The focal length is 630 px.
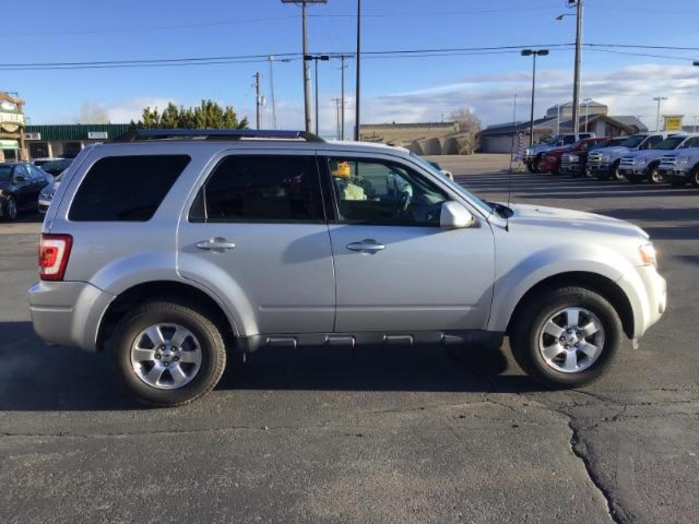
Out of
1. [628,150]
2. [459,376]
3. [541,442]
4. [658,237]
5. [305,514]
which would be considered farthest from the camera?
[628,150]

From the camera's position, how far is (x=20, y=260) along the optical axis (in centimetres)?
1085

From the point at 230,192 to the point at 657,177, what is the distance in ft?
75.7

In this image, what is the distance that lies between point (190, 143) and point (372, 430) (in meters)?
2.37

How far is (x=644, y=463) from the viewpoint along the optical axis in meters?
3.58

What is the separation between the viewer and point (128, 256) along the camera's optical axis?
4285mm

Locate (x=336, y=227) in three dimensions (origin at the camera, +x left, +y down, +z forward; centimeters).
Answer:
(9, -24, 439)

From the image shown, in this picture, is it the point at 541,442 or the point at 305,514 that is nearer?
the point at 305,514

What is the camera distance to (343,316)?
448cm

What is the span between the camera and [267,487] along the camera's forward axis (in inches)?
134

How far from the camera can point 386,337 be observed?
4.55m

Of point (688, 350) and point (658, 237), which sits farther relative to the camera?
point (658, 237)

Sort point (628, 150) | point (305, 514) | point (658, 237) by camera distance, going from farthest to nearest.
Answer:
point (628, 150) > point (658, 237) > point (305, 514)

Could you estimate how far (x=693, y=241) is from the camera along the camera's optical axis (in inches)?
448

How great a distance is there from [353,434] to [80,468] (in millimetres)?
1643

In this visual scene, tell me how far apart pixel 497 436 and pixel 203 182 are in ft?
8.54

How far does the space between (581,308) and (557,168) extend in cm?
3071

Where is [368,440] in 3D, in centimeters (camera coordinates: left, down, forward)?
(-12, 113, 395)

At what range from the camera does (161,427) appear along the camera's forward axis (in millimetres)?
4184

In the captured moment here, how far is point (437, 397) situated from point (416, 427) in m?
0.55

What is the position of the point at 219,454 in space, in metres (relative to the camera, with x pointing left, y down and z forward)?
(0.79, 1.17, 3.79)

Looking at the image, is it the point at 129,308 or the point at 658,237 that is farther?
the point at 658,237

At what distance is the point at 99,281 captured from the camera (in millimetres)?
4277
